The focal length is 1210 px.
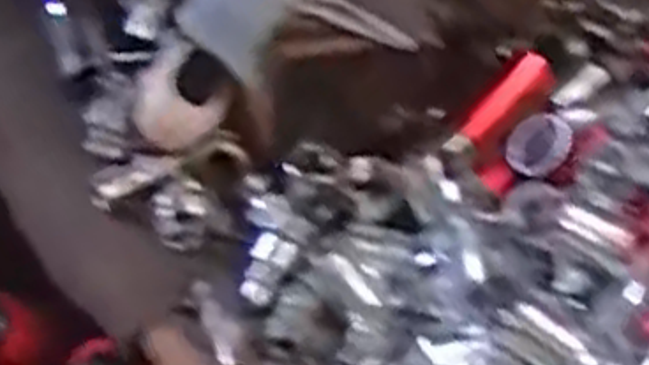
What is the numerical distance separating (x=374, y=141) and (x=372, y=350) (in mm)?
131

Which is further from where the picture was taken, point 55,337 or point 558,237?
point 55,337

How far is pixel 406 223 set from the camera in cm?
60.9

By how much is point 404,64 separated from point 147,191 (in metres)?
0.146

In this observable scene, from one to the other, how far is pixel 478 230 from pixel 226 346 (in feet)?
0.420

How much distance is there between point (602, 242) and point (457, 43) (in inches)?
6.05

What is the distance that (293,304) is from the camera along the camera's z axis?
1.882ft

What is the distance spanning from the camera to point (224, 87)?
613 mm

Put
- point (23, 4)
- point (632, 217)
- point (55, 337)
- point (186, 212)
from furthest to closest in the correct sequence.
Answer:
point (23, 4)
point (55, 337)
point (186, 212)
point (632, 217)

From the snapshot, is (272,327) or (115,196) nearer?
(272,327)

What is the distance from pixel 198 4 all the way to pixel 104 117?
0.077 meters

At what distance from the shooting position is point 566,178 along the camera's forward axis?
548 millimetres

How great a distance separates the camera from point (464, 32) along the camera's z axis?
63.6 centimetres

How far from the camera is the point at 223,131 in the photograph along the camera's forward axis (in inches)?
24.76

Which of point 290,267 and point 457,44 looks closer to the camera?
point 290,267

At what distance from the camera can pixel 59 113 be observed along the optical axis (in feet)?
2.164

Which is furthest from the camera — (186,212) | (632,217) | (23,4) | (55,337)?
(23,4)

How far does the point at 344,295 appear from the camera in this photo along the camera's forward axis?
56.0 cm

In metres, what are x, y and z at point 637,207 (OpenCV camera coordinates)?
(0.140, 0.011, 0.534)

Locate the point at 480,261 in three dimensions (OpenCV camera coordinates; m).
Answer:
(0.070, 0.036, 0.540)

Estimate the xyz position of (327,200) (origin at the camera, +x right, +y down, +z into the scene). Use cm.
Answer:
(0.1, 0.9, 62.4)

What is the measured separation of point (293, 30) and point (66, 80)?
14.3cm

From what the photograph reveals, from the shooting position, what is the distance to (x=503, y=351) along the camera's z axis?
0.545m
